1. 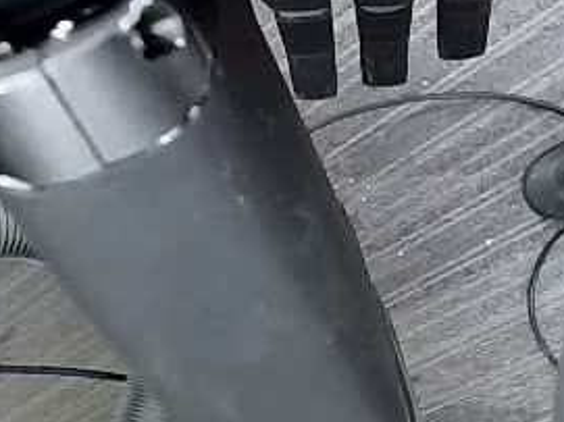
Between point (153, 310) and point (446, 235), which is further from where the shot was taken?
Point (446, 235).

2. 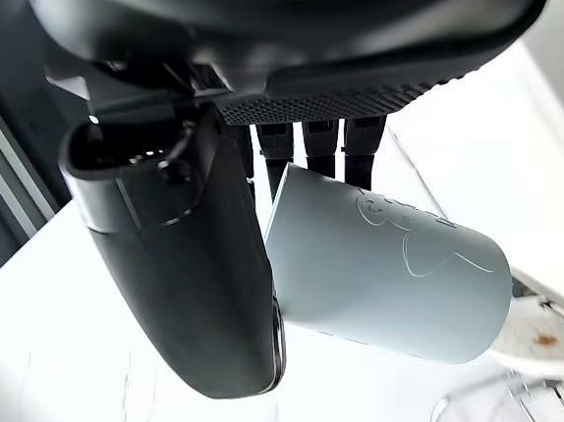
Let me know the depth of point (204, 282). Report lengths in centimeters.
6.4 cm.

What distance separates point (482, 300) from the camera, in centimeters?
12.8 cm.

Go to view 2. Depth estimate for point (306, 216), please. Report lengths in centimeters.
12.5 cm.

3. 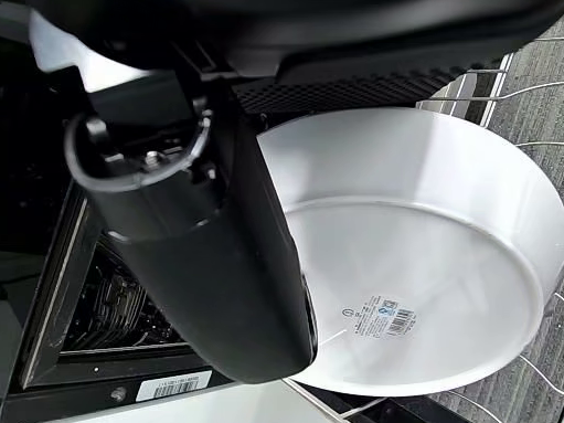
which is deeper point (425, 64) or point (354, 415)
Point (354, 415).

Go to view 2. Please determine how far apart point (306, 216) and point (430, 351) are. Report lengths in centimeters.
8.6 cm.

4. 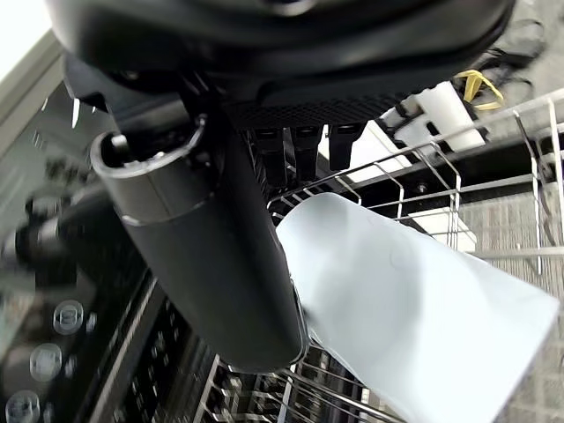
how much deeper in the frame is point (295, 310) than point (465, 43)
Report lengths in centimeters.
5.0 cm.

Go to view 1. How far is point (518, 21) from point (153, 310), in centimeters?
60.8 cm.

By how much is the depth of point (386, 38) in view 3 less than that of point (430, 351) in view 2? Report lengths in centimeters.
8.5 cm.

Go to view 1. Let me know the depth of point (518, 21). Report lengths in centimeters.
59.3 cm.

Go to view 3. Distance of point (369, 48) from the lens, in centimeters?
4.9 cm.

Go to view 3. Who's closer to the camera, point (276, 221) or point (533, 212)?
Point (276, 221).

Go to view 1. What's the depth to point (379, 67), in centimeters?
16.9 cm.

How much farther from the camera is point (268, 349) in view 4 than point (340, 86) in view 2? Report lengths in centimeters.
2.7 cm.

